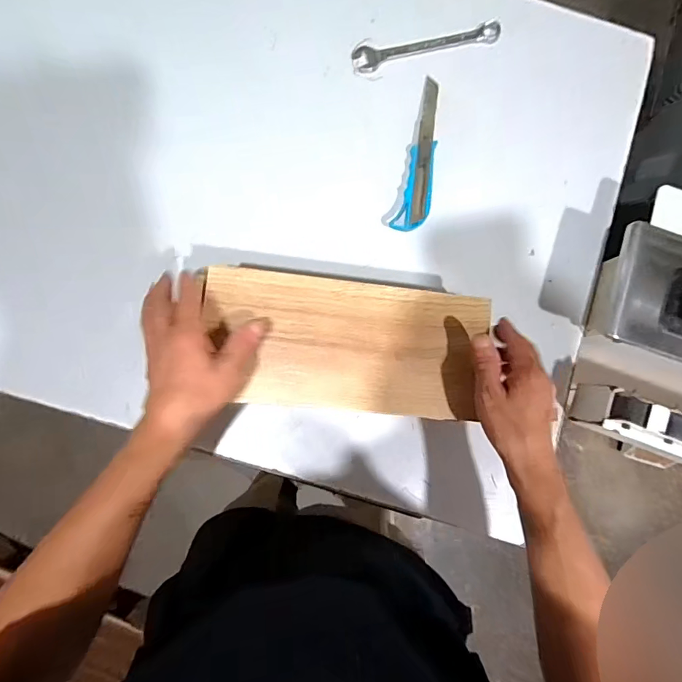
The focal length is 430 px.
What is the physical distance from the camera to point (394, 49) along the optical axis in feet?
1.85

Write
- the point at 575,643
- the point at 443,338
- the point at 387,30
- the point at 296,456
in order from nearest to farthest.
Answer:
the point at 575,643
the point at 443,338
the point at 296,456
the point at 387,30

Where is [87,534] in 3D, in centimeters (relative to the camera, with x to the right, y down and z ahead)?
(-19.6, 14.9, 33.0)

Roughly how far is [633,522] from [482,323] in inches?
62.45

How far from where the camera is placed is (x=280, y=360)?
44.5 cm

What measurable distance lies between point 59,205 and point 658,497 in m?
2.01

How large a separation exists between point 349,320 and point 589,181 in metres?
0.40

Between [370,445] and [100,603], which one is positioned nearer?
[100,603]

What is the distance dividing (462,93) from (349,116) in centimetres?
15.7

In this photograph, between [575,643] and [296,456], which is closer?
[575,643]

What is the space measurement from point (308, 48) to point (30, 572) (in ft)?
2.15

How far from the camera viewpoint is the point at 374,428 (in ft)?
1.74

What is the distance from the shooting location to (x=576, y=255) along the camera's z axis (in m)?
0.56

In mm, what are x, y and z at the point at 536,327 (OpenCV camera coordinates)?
(249, -17, 545)

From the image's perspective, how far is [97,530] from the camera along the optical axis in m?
0.33

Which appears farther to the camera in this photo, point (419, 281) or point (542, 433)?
point (419, 281)

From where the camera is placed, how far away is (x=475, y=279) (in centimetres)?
55.3

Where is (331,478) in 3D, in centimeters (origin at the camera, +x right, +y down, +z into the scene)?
(-1.1, 16.7, 52.1)

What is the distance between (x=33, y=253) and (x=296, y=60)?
429 mm

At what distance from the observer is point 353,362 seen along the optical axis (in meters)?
0.45

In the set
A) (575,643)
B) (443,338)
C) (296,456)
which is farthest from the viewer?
(296,456)

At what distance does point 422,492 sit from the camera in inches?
20.64

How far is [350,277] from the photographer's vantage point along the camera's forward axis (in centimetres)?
55.2
